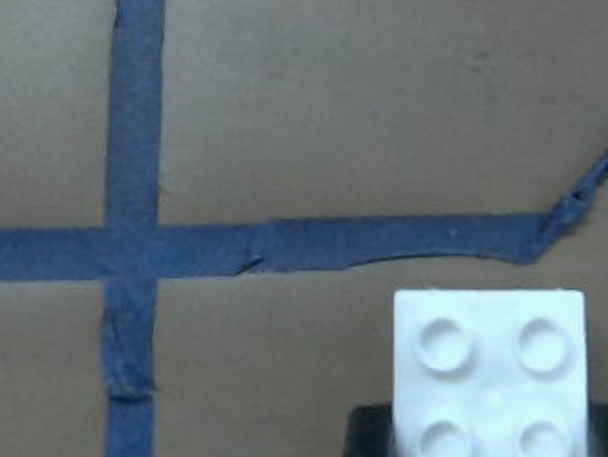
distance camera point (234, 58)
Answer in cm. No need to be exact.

Roughly 18 centimeters.

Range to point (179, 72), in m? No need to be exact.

Looks like 0.18 meters.

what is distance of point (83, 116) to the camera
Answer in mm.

180 millimeters.

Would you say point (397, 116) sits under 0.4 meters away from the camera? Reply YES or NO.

YES

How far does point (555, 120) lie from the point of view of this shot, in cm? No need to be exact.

17 centimeters or so.

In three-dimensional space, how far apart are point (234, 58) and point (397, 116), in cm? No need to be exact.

~3 centimeters

